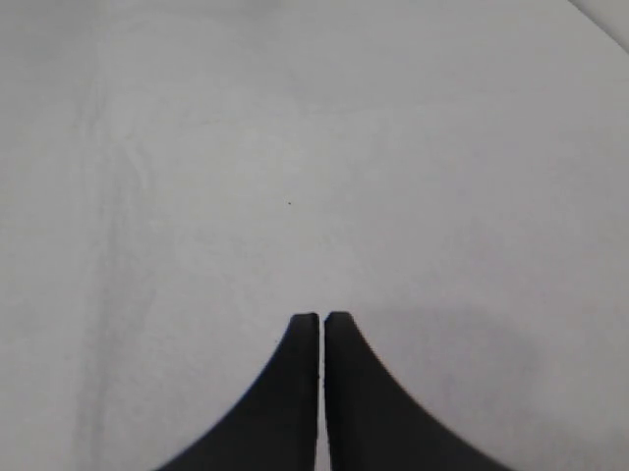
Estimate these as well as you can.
Work out whether the point at x=223, y=97 or the point at x=98, y=242 is the more distant one. Answer: I'd go with the point at x=223, y=97.
the point at x=371, y=374 further from lens than the point at x=41, y=433
Return a boolean. Answer: false
Say the depth of the point at x=614, y=222. Report lengths in cm. Answer: Close to 27.9 centimetres.
Report the depth value at the point at x=409, y=228. Report lengths in cm. Answer: It's about 26.6 centimetres away.
At what distance from the camera does the point at x=60, y=123 appear, in cm? Answer: Depth: 30.2 centimetres.
Quick check: how far is the point at x=409, y=228 from the point at x=371, y=374, in cm? Answer: The distance is about 18.0 centimetres.
